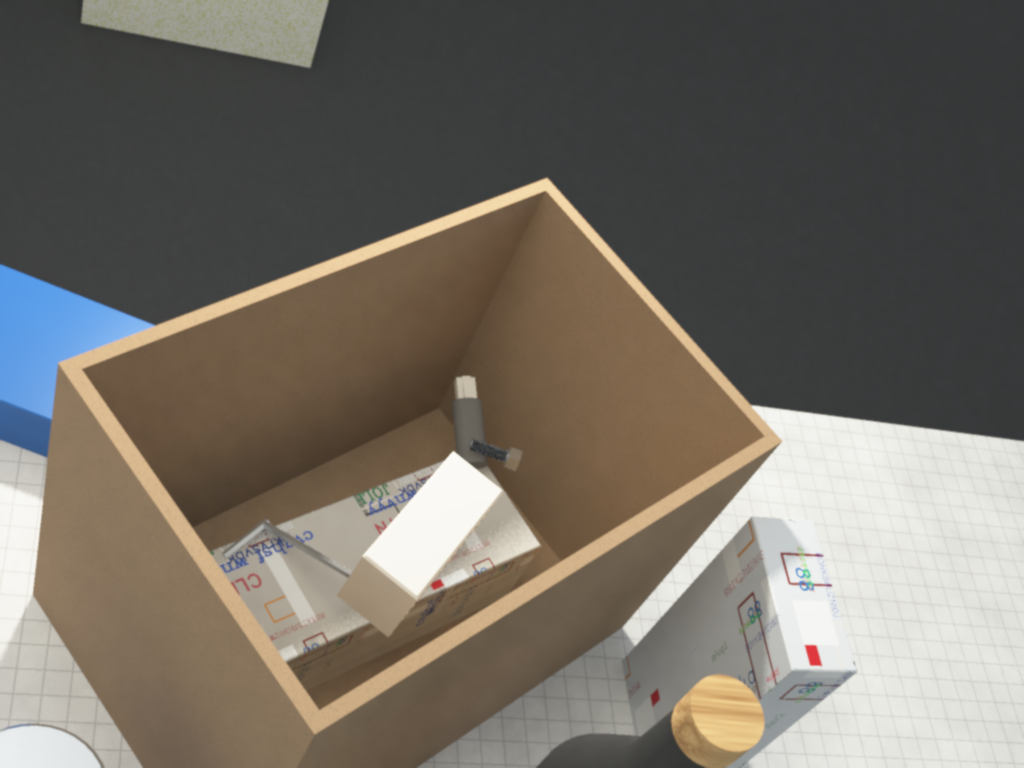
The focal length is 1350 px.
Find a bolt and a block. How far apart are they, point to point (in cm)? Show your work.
Bolt: pixel (507, 457), depth ≈ 80.3 cm
Block: pixel (419, 544), depth ≈ 65.8 cm
Gap in the image plane ≈ 5.5 cm
Depth gap = 80.3 - 65.8 = 14.5 cm
Total distance = √(gap in the image plane² + depth gap²) = √(5.5² + 14.5²) = 15.5 cm
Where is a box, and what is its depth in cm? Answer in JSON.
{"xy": [749, 631], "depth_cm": 70.8}
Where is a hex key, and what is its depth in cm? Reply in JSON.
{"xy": [287, 539], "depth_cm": 72.6}
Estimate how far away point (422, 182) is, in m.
2.011
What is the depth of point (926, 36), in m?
2.733
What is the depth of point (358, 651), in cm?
76.5
